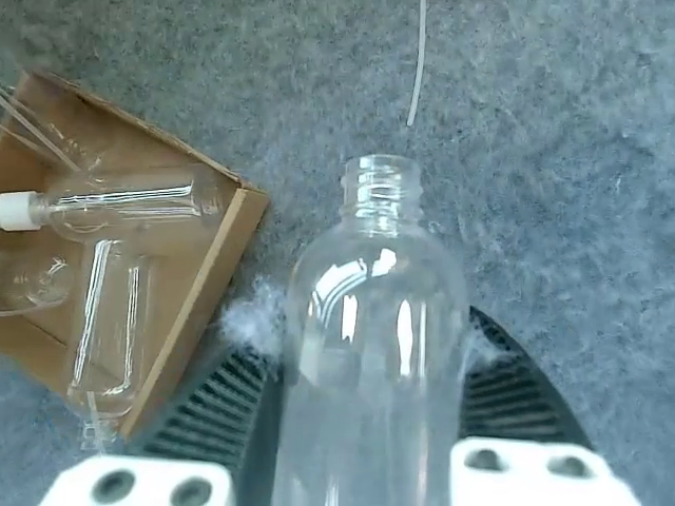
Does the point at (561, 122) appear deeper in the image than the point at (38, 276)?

no

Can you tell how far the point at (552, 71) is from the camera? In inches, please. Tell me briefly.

It's roughly 9.9 inches from the lens.

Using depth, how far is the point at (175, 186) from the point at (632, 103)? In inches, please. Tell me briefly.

~10.2 inches

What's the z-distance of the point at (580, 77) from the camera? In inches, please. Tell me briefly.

About 9.7 inches.

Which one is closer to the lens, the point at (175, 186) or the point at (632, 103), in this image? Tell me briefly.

Should be the point at (632, 103).

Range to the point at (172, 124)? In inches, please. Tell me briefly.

11.8 inches from the camera.

